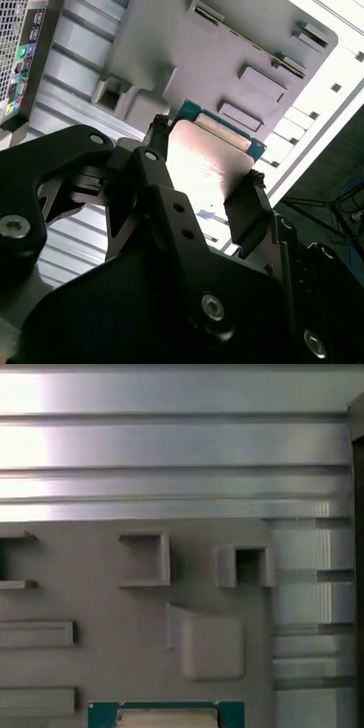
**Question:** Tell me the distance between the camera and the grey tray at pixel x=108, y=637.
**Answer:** 38.0 cm

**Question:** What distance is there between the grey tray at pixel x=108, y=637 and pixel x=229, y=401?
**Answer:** 19.6 cm

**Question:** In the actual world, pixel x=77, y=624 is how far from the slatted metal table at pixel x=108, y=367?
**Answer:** 19.1 cm

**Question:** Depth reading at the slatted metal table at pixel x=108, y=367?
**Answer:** 39.8 cm

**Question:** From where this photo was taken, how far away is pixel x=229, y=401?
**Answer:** 40.8 cm

